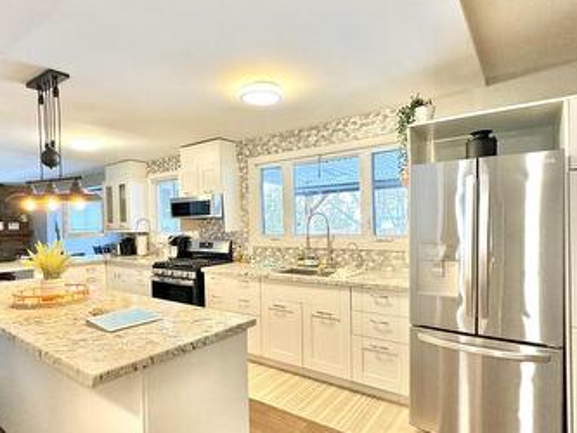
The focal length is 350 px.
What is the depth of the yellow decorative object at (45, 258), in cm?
241.4
